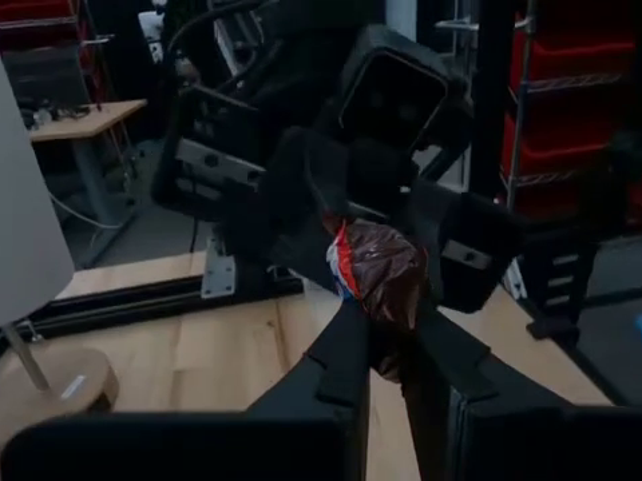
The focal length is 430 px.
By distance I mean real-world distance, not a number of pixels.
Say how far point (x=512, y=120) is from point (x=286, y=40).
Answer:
58.6 inches.
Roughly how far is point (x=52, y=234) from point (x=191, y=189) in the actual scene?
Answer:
11.8 inches.
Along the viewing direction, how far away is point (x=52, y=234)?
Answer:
16.9 inches.
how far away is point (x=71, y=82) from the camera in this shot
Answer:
115.1 inches.
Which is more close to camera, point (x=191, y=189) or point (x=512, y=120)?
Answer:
Point (x=191, y=189).
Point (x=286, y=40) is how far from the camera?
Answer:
9.9 inches.
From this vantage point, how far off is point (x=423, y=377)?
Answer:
3.0 inches.
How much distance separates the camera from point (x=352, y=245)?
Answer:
4.1 inches.
